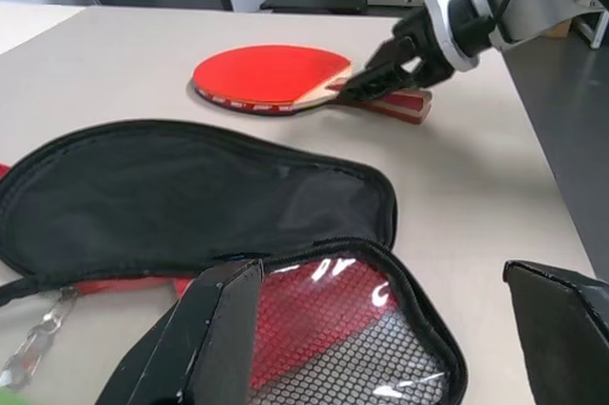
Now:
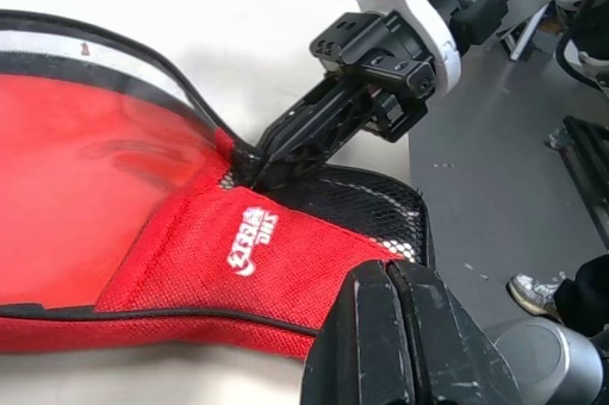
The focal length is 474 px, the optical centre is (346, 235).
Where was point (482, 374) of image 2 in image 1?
on the gripper
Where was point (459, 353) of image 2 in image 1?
on the gripper
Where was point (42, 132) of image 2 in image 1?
hidden
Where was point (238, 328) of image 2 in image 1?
out of view
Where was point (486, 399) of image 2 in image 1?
on the gripper
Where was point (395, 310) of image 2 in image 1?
on the gripper
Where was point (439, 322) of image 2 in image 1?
on the gripper
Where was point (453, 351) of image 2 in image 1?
on the gripper
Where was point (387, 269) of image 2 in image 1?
on the gripper
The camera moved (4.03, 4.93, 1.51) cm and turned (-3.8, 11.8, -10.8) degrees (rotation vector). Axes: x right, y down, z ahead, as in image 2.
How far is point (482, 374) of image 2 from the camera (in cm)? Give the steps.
Match in image 1: it moves with the camera, so can't triangulate
Estimated depth ≈ 6.4 cm
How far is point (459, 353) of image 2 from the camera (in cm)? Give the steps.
Match in image 1: it moves with the camera, so can't triangulate
Estimated depth ≈ 6.6 cm
